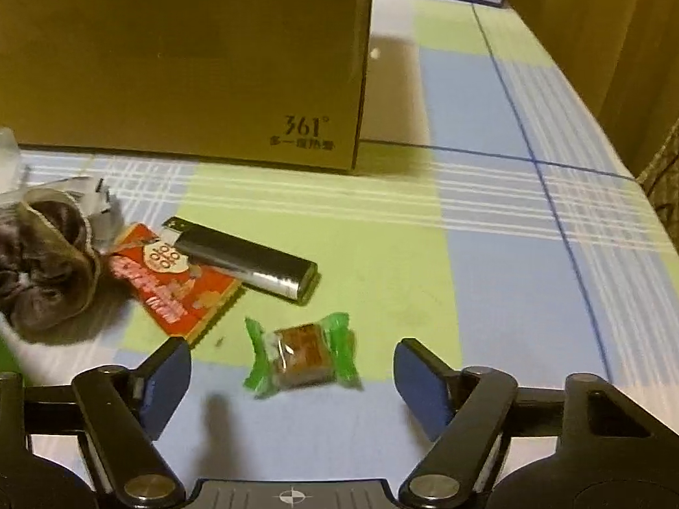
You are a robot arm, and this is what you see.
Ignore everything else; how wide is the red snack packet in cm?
3.1 cm
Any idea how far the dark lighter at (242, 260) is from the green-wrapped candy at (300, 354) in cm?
6.0 cm
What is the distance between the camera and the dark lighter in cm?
22.5 cm
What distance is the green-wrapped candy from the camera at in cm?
18.4 cm
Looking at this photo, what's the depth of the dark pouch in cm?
17.8 cm
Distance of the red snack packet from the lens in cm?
21.1 cm
